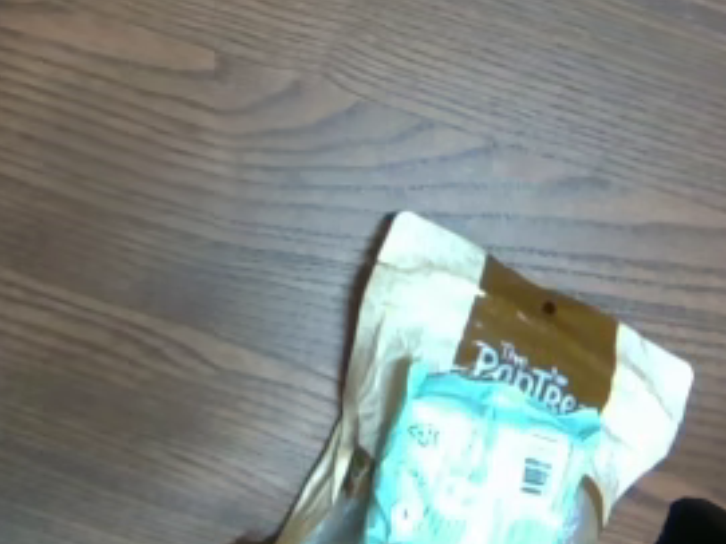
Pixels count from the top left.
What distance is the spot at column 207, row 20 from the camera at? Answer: 38.9cm
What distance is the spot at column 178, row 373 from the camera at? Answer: 38.5cm
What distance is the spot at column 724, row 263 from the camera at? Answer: 43.0cm
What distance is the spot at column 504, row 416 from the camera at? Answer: 35.8cm
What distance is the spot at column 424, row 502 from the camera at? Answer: 35.3cm
